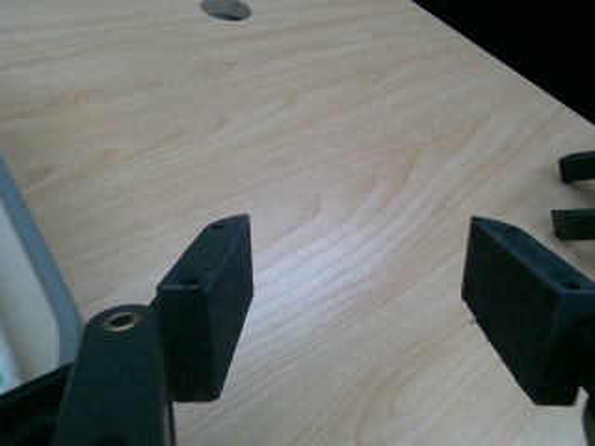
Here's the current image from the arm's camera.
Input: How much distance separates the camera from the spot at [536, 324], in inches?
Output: Seen from the camera, the spot at [536, 324] lies at a depth of 2.8 inches.
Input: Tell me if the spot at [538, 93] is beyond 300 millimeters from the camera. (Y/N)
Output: Y
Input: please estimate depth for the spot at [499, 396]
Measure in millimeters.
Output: The depth of the spot at [499, 396] is 205 millimeters.
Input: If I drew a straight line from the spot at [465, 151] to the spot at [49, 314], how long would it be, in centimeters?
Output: A straight line from the spot at [465, 151] to the spot at [49, 314] would be 30.8 centimeters long.
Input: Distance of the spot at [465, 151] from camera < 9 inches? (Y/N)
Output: N
